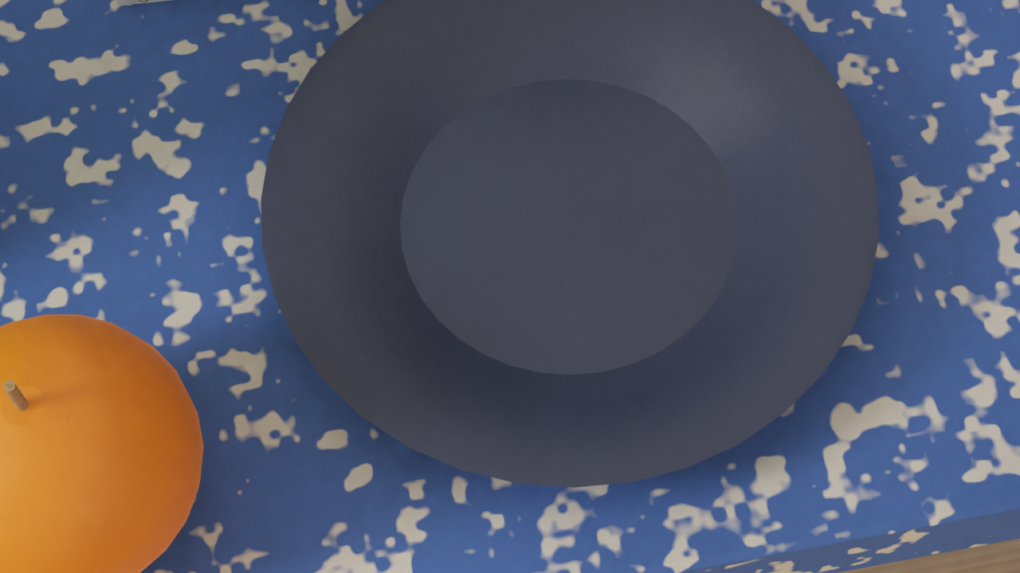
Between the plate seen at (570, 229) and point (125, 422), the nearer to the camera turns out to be point (125, 422).
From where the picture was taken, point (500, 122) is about 17.6 inches away.
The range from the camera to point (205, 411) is 16.4 inches.
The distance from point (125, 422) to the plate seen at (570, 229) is 5.0 inches.
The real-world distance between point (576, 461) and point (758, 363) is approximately 2.0 inches.
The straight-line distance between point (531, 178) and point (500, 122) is 0.7 inches.
